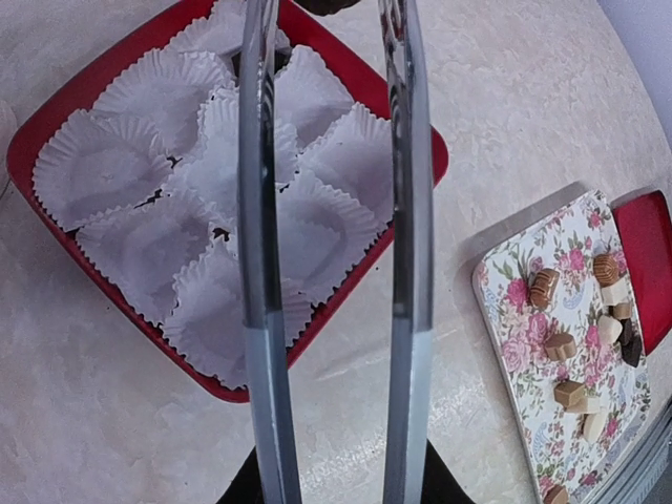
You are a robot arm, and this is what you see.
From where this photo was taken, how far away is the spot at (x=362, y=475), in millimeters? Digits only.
220
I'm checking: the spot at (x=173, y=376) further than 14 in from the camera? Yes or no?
no
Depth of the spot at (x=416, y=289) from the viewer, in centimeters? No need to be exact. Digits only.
6
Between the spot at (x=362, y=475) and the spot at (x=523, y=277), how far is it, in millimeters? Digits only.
196
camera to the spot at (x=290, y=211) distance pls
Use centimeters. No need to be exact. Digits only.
22
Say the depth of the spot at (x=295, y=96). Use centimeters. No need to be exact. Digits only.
22
